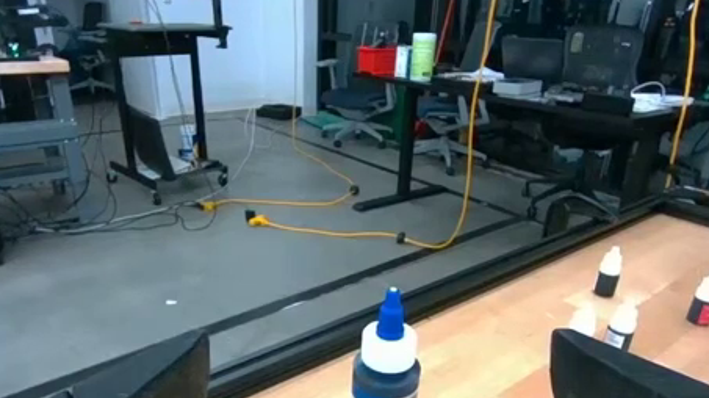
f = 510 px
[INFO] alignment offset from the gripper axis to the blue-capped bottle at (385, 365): 1.3 cm right, 7.3 cm down.
